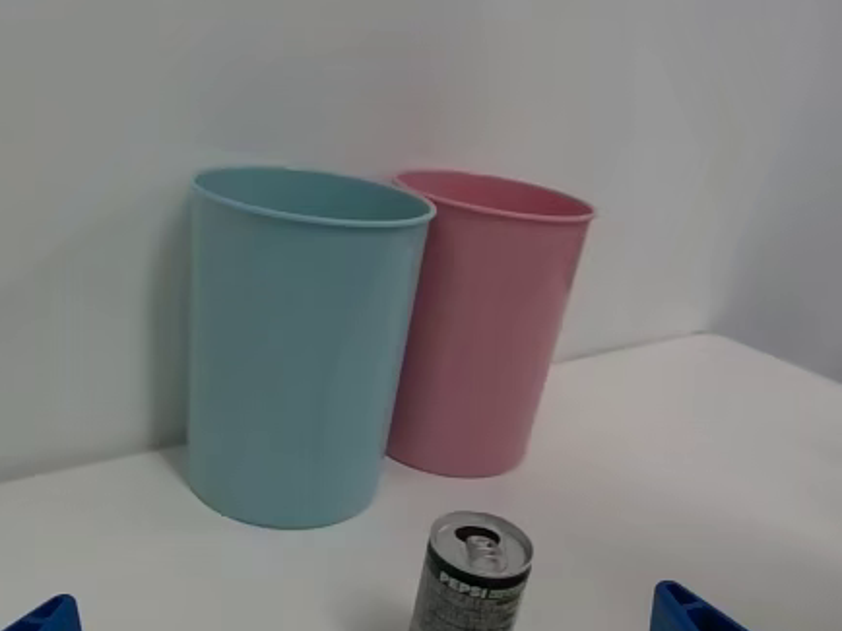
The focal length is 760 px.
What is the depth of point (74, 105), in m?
0.477
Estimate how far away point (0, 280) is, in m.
0.495
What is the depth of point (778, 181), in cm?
102.2
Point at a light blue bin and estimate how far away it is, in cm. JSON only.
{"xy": [295, 342], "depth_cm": 48.4}
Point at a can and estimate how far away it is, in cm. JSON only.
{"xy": [472, 616], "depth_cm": 37.1}
